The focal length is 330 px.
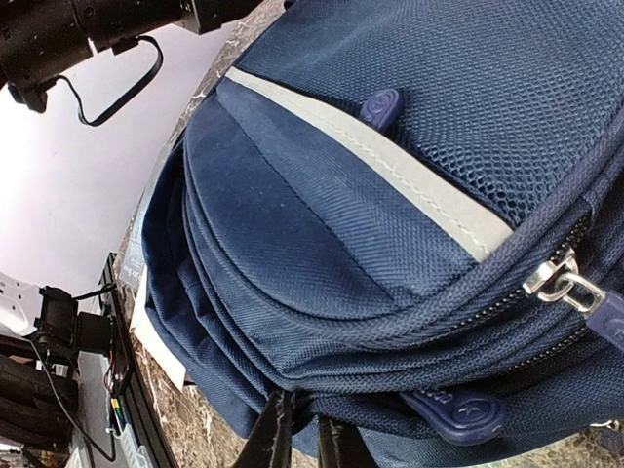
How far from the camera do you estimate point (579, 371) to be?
0.07 metres

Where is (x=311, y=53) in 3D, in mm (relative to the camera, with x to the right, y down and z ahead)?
(4, -99, 165)

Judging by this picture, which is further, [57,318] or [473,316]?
[57,318]

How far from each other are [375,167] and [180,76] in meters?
0.59

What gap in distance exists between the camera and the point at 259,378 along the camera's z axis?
4.21 inches

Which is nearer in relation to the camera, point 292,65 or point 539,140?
point 539,140

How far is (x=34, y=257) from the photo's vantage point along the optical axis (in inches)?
20.29

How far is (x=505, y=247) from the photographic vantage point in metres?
0.07

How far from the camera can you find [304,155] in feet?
0.38

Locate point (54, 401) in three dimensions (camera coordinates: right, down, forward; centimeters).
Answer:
(-51.2, 34.2, 49.5)

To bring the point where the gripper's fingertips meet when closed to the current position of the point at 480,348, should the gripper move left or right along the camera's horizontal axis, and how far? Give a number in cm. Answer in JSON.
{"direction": "right", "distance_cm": 4.6}

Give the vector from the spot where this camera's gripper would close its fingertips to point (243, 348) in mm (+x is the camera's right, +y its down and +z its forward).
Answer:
(-21, -12, 17)

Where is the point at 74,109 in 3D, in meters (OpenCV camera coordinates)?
(-0.402, -0.220, 0.464)

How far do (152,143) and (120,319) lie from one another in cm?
32.8

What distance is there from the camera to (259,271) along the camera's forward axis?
3.94 inches

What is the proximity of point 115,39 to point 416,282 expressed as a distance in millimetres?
189

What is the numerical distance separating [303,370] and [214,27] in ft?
0.57

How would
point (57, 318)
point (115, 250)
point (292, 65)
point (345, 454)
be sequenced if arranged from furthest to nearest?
point (115, 250)
point (57, 318)
point (292, 65)
point (345, 454)

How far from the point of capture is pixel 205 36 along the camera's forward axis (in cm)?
53.4

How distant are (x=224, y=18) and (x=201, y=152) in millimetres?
81

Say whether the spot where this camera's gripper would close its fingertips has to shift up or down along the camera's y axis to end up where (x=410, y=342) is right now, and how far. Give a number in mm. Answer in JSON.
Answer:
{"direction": "up", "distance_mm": 25}

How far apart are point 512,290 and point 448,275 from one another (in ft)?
0.06

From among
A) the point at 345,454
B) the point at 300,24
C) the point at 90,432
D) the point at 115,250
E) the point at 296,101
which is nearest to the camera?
the point at 345,454

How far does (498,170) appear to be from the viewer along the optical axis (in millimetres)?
79

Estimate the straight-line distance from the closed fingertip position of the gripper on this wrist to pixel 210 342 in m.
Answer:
0.06

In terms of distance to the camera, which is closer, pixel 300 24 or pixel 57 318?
pixel 300 24

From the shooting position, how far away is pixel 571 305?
0.07 meters
